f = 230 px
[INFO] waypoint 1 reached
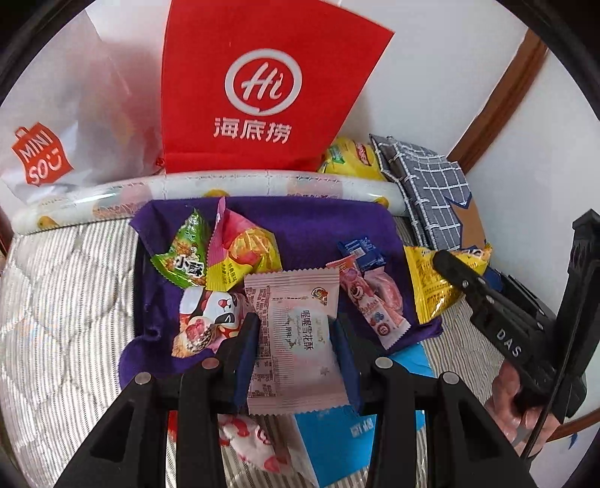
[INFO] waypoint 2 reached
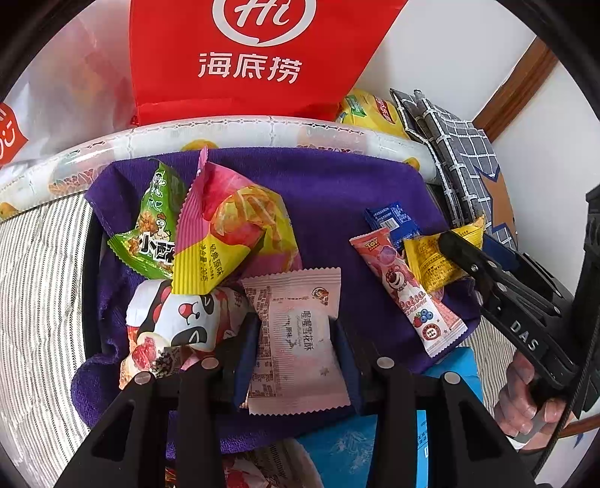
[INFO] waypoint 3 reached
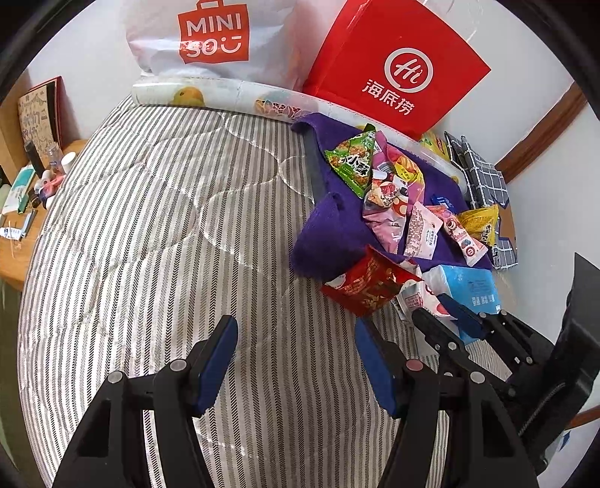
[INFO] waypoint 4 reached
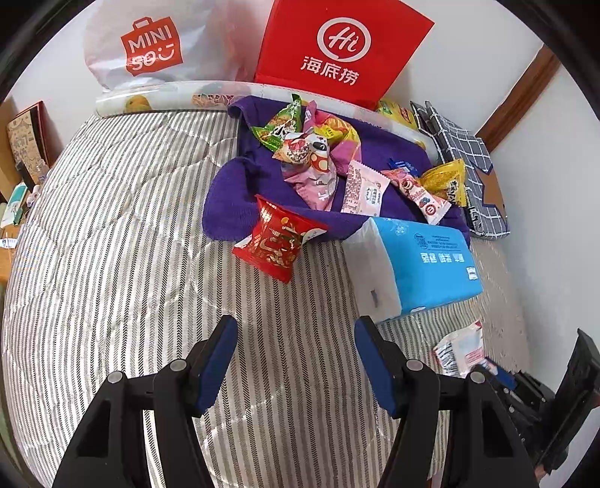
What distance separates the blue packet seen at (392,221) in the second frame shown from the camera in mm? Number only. 215
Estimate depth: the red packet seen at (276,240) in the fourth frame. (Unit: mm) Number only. 163
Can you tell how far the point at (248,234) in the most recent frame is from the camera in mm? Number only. 193
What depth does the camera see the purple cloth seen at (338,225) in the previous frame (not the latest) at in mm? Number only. 183
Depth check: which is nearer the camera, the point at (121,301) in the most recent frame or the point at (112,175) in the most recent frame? point at (121,301) in the most recent frame
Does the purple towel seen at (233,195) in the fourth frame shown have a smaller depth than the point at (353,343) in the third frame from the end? No.
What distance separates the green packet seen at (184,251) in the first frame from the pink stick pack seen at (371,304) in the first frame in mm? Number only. 192
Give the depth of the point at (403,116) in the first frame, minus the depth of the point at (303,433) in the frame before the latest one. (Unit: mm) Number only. 244
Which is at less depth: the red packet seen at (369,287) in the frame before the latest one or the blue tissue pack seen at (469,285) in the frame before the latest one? red packet
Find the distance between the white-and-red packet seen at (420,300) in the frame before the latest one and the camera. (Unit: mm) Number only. 170
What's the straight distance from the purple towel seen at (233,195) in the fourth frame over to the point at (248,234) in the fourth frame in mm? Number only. 36
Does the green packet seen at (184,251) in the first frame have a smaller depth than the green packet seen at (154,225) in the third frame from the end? No.
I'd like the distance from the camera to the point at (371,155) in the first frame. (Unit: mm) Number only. 400
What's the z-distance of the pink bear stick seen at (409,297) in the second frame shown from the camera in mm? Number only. 159
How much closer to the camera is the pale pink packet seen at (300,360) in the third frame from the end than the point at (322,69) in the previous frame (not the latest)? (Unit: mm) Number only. 163
